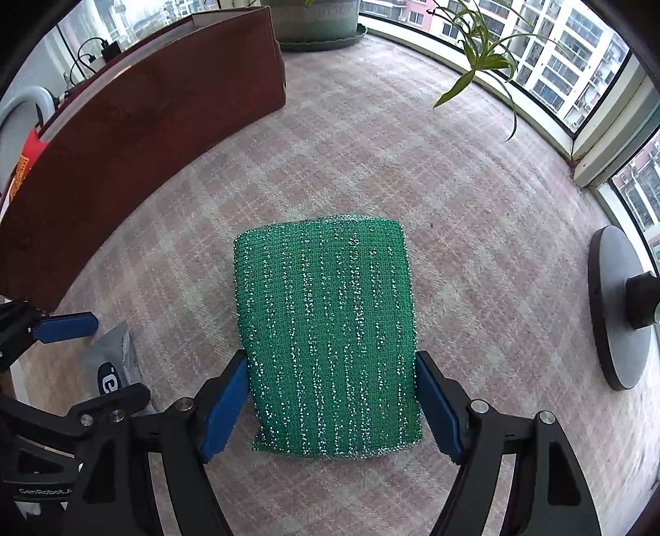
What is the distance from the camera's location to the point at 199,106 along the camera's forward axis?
0.136 m

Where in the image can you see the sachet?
[111, 366]

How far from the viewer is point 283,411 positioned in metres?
0.096

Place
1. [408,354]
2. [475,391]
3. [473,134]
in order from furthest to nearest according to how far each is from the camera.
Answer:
[473,134]
[475,391]
[408,354]

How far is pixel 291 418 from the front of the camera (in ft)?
0.314

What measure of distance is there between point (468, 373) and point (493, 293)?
0.053 m

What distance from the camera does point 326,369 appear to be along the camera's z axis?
9.9cm

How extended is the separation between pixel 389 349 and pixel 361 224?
5.5 centimetres

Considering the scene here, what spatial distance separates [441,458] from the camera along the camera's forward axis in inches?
4.38

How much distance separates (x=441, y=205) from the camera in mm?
156

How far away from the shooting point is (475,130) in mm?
178

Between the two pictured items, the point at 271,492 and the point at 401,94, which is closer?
the point at 271,492

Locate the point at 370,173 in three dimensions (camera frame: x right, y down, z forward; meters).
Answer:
(0.028, -0.078, 0.164)

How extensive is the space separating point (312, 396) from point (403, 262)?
69mm

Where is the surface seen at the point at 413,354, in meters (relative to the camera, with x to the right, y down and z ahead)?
(0.035, 0.029, 0.102)

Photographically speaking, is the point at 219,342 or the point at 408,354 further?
the point at 219,342

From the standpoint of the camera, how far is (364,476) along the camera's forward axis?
11.1 centimetres

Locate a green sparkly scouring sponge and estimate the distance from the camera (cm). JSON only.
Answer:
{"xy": [327, 334], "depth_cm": 10.2}

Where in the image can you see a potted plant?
(478,45)

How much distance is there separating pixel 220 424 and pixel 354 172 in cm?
16.5
